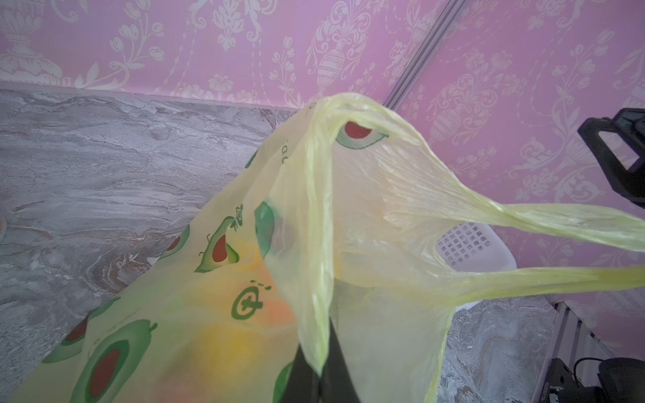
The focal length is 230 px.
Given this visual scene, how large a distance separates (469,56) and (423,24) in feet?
0.526

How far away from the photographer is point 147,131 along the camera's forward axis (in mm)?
376

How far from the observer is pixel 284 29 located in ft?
1.601

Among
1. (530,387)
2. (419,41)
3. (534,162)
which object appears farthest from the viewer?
(419,41)

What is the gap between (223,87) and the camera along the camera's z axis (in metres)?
0.514

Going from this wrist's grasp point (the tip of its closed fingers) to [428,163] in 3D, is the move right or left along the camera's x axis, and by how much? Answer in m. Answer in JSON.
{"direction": "right", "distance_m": 0.060}

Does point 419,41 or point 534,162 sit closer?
point 534,162

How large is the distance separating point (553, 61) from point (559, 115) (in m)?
0.119

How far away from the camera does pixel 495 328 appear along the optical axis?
0.421m

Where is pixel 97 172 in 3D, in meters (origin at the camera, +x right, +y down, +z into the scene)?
(-0.297, -0.031, 0.302)

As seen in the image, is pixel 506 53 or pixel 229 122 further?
pixel 506 53

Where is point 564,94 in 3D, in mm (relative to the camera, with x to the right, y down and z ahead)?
(567, -223, 524)

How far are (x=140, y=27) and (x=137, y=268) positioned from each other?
0.372 meters

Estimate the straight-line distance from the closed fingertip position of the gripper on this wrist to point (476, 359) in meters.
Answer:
0.416

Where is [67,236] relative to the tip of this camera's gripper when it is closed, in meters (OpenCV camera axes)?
(-0.276, -0.011, 0.153)

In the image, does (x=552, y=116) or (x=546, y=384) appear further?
(x=552, y=116)

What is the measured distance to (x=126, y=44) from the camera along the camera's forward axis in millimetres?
382

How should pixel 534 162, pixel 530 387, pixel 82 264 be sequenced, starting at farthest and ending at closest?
pixel 534 162
pixel 530 387
pixel 82 264

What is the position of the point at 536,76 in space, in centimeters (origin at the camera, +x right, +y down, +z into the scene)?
(53.3, -27.9, 55.6)

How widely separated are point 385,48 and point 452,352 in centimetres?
70.2

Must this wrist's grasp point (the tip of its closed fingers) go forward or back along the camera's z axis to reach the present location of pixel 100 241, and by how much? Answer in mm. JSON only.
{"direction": "forward", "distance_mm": 162}

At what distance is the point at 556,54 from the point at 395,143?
0.712 metres

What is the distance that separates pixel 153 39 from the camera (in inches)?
15.51

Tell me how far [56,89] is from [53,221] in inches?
9.61

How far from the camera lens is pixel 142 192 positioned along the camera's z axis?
310 mm

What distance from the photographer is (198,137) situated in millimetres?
414

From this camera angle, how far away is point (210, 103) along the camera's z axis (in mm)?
488
